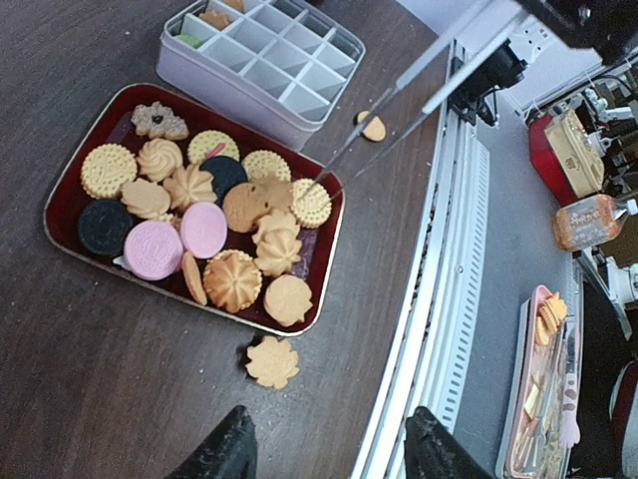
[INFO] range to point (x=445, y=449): 66 mm
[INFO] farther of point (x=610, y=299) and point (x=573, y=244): point (x=610, y=299)
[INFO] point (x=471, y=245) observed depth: 444 mm
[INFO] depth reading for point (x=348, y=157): 372 mm
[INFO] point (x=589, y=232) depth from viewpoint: 555 mm
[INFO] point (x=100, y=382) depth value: 195 mm
